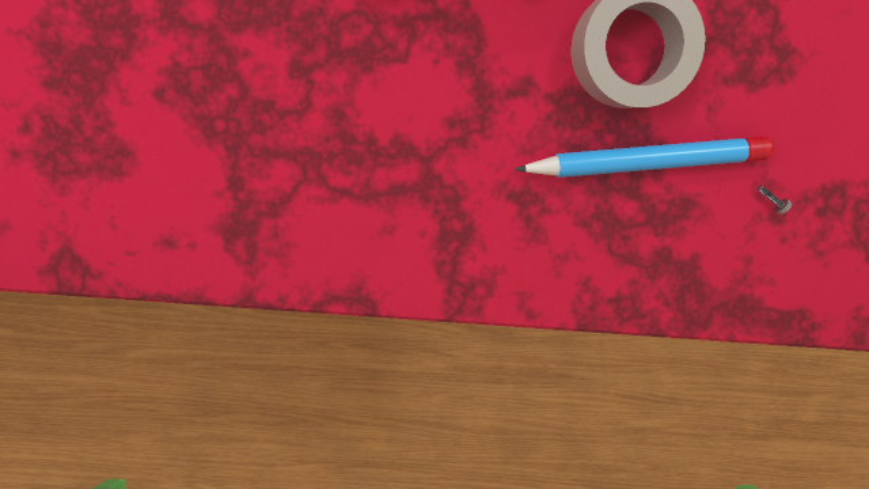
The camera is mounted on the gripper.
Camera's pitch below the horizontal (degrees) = 78
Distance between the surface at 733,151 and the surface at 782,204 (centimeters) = 3.7
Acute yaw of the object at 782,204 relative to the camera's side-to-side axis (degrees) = 36
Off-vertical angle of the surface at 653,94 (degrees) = 90
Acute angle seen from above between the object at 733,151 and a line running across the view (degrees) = 4
